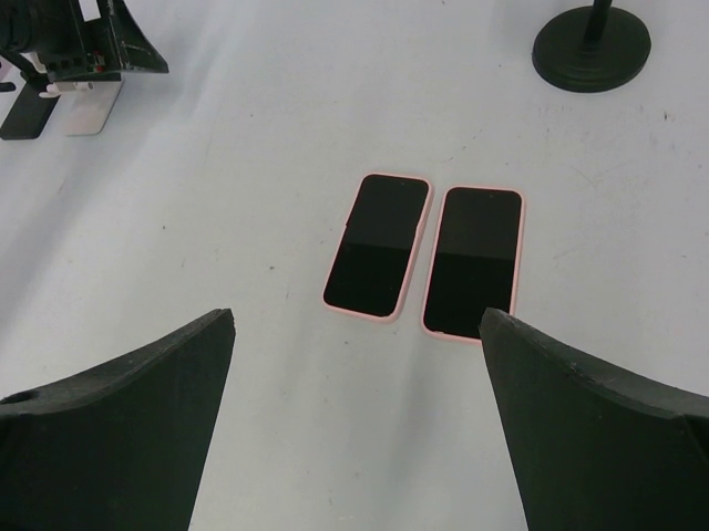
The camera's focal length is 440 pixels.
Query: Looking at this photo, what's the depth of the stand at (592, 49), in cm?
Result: 43.7 centimetres.
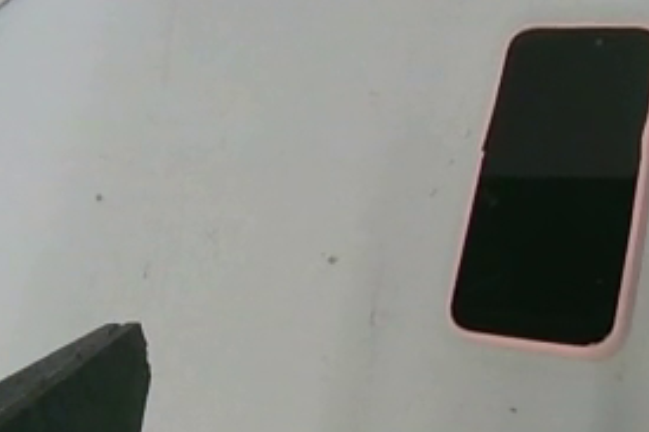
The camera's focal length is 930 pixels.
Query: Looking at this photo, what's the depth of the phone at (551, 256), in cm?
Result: 38.2 centimetres.
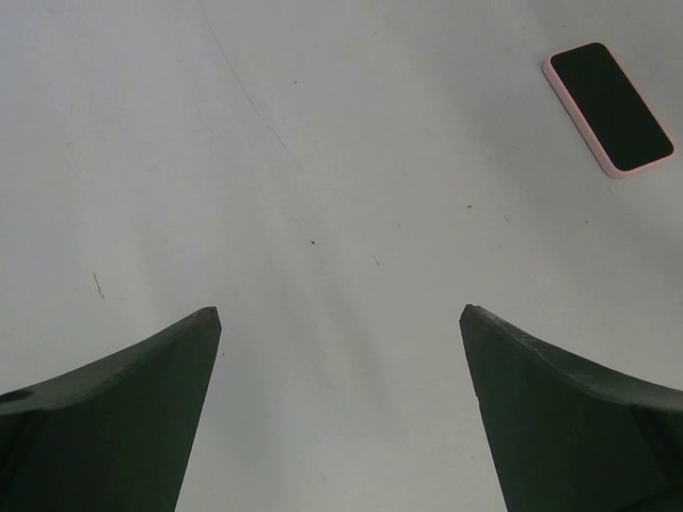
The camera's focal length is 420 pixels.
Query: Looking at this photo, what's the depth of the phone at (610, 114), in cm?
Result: 42.0 centimetres.
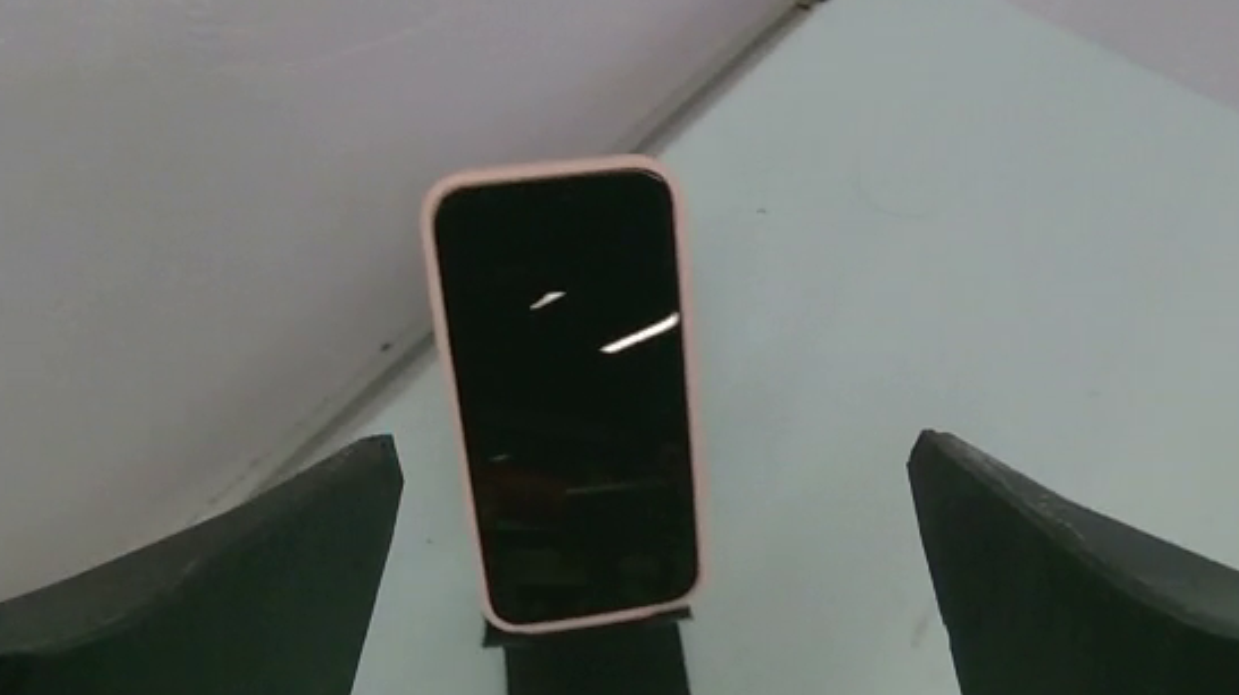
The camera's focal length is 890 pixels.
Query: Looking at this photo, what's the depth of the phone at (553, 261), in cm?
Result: 25.4 centimetres.
